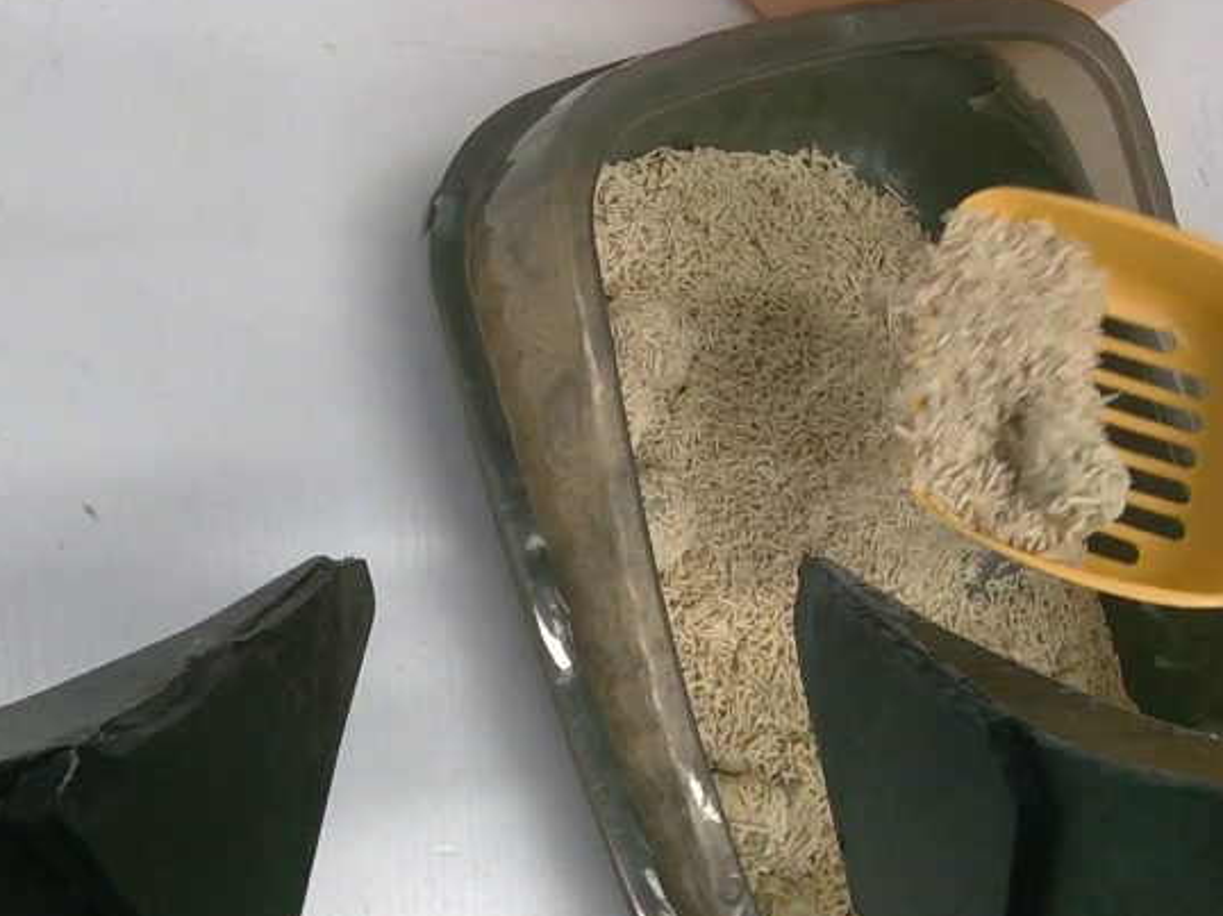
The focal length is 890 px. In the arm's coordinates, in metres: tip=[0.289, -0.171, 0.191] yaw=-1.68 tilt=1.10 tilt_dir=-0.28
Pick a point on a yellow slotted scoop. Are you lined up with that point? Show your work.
Yellow slotted scoop: at (1196, 378)
Spot straight below the gripper: (422, 607)
Gap right in the picture ≈ 0.198 m
Gap up in the picture ≈ 0.065 m
Picture right, in the arm's axes = (cos(yaw), sin(yaw)) = (cos(-1.68), sin(-1.68)) = (-0.109, -0.994)
Picture up, in the arm's axes = (-sin(yaw), cos(yaw)) = (0.994, -0.109)
Move = gap right · picture right + gap up · picture up = 0.198 · (-0.109, -0.994) + 0.065 · (0.994, -0.109) = (0.043, -0.204) m
Target = tip + move = (0.289, -0.171) + (0.043, -0.204) = (0.332, -0.375) m
Distance to move = √(0.043² + (-0.204)²) = 0.208 m
Lined up (within 0.02 m)? 0.208 ≥ 0.02, so no
